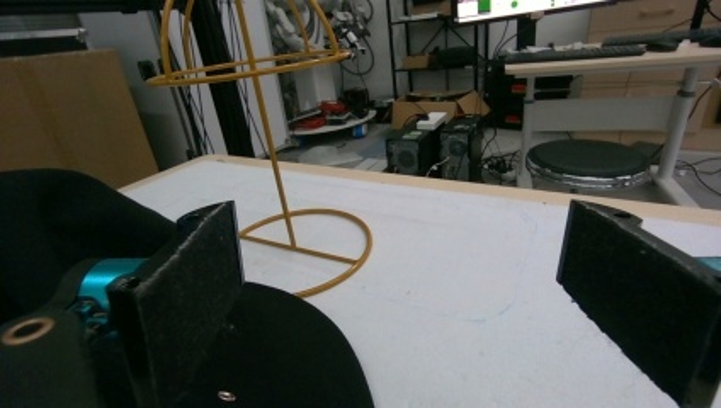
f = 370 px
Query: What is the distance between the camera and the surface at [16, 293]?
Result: ~11.2 centimeters
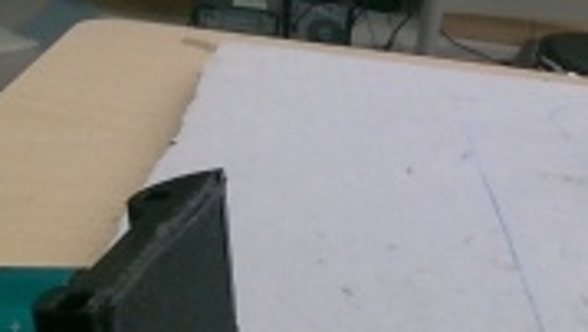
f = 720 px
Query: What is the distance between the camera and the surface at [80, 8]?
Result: ~246.5 centimeters
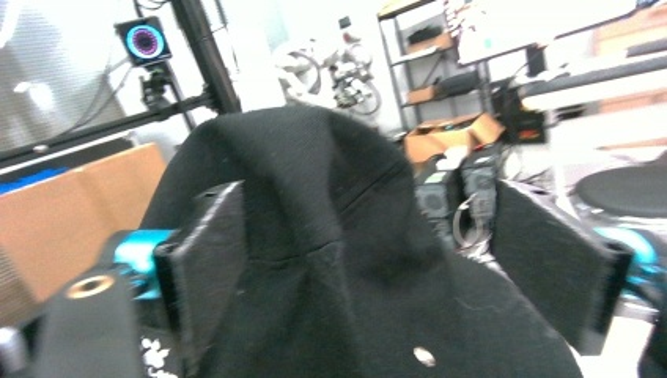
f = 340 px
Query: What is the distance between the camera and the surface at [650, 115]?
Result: ~138.9 centimeters
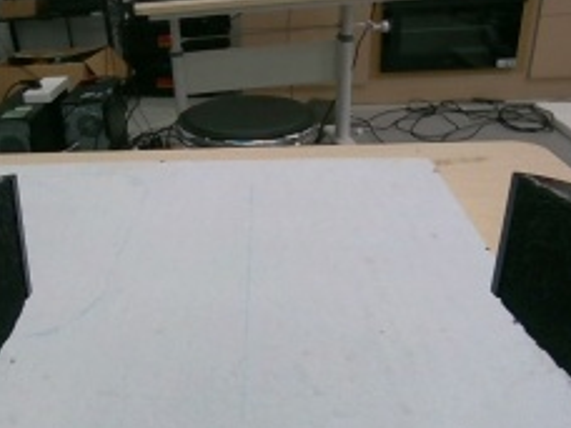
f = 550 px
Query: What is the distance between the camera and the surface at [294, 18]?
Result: ~240.8 centimeters
